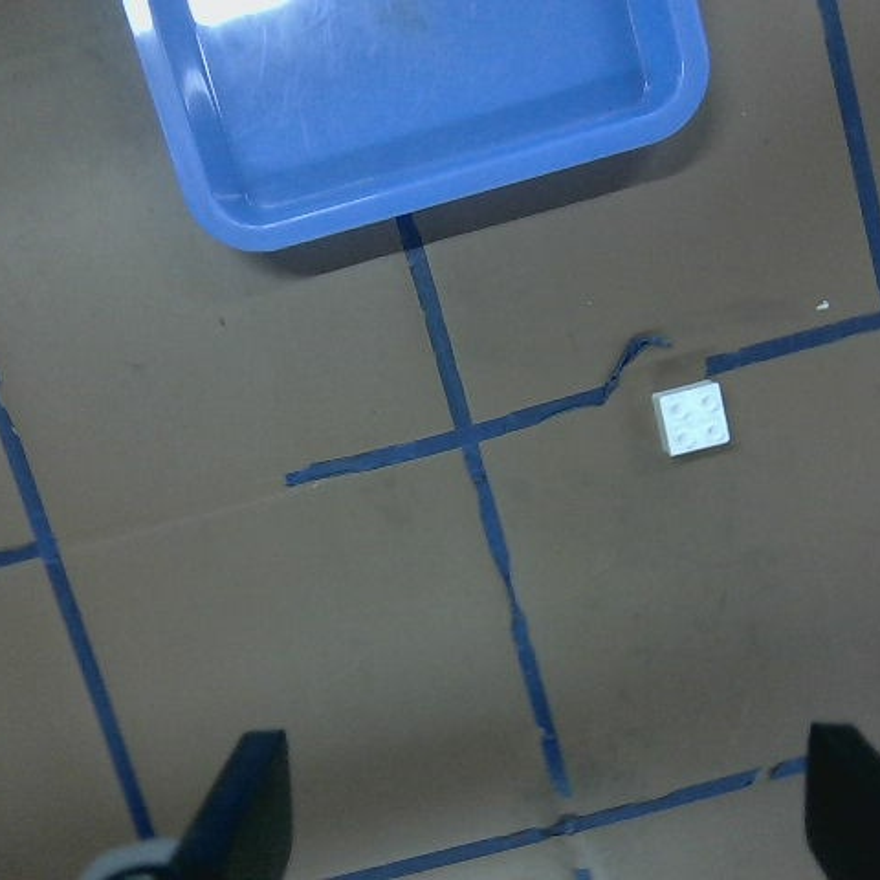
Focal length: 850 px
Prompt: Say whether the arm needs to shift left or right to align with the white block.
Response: right

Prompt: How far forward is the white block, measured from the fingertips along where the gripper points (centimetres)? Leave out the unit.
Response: 29.1

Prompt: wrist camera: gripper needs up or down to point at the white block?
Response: up

